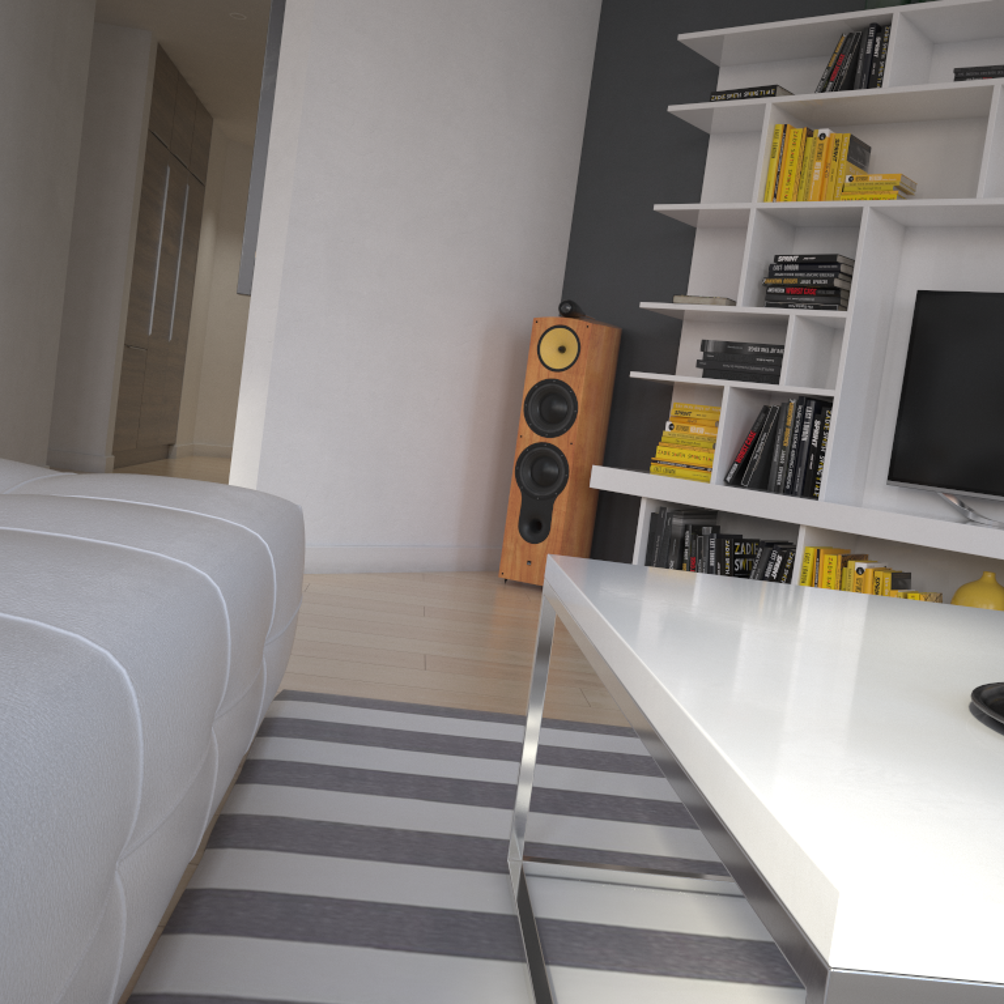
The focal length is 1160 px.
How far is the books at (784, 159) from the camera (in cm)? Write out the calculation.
Endpoints: (793, 127), (778, 201)
Real size: about 25.8 cm
Size in the image = sqrt((793 - 778)^2 + (201 - 127)^2) = 76 px
Distance from the camera = focal length * real size / size in the image = 1160 * 25.8 / 76 = 393.8 cm
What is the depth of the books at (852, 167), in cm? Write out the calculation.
Endpoints: (851, 134), (839, 199)
Real size: about 21.8 cm
Size in the image = sqrt((851 - 839)^2 + (199 - 134)^2) = 66 px
Distance from the camera = focal length * real size / size in the image = 1160 * 21.8 / 66 = 383.2 cm
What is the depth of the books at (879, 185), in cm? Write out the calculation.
Endpoints: (844, 183), (916, 186)
Real size: about 23.3 cm
Size in the image = sqrt((916 - 844)^2 + (186 - 183)^2) = 72 px
Distance from the camera = focal length * real size / size in the image = 1160 * 23.3 / 72 = 375.4 cm
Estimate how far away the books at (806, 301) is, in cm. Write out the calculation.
Endpoints: (765, 300), (846, 304)
Real size: about 27.4 cm
Size in the image = sqrt((846 - 765)^2 + (304 - 300)^2) = 81 px
Distance from the camera = focal length * real size / size in the image = 1160 * 27.4 / 81 = 392.4 cm
